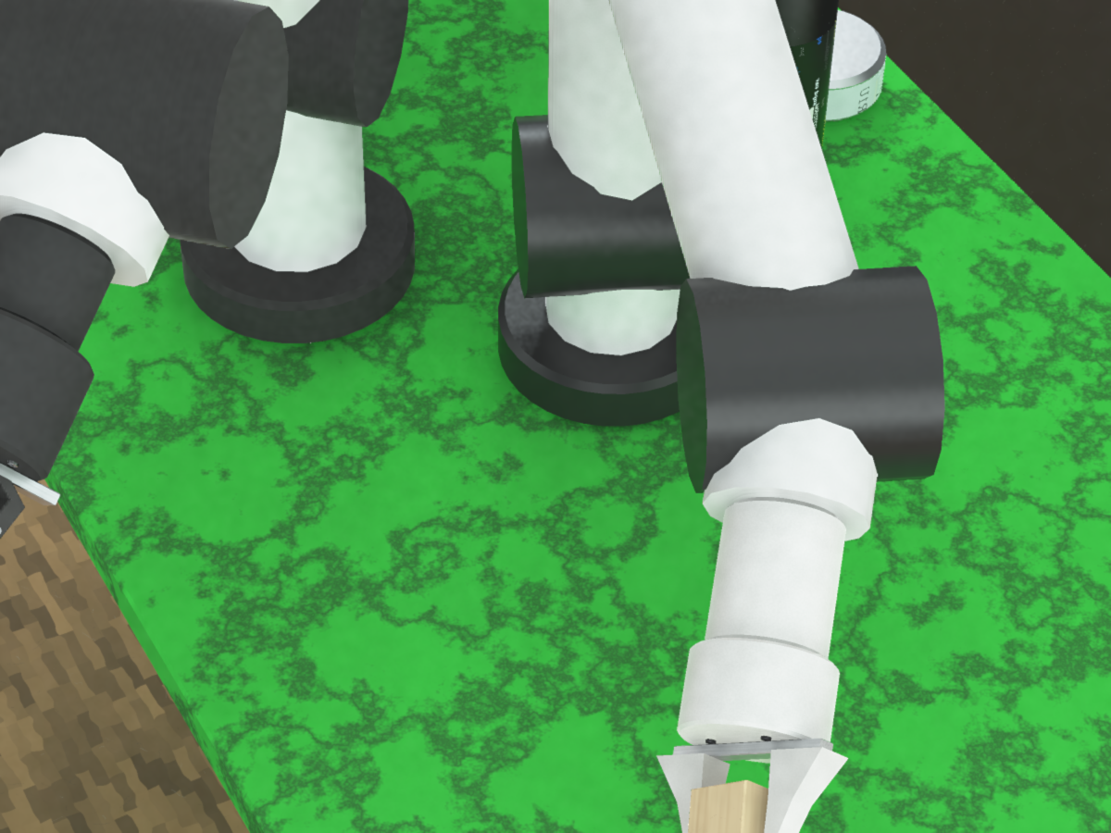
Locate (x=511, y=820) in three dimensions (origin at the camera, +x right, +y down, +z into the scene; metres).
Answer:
(-0.023, 0.209, 1.440)

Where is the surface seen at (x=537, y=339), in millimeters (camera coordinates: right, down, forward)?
(-11, -46, 1639)

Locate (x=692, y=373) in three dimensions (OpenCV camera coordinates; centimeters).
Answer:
(6.6, -2.1, 133.3)

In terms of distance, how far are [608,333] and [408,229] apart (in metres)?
0.163

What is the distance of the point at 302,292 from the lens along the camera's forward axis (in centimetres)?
166.3

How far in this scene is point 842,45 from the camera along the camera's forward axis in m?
1.837

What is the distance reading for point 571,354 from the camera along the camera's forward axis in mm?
1630

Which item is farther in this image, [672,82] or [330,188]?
[330,188]

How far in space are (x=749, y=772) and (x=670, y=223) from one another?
12.21 inches

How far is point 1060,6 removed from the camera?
84.33 inches

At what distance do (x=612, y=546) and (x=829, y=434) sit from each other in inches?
11.81

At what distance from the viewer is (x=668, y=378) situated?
63.78 inches

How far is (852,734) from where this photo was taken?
1.482m

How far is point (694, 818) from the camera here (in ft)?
4.175

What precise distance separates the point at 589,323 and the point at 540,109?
27.1cm

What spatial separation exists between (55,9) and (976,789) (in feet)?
2.053

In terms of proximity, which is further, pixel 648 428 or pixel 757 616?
pixel 648 428

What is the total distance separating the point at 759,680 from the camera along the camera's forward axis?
1258 mm

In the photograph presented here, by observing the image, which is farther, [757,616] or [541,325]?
[541,325]

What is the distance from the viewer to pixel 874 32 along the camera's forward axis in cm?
184.7

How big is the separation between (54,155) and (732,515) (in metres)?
0.355
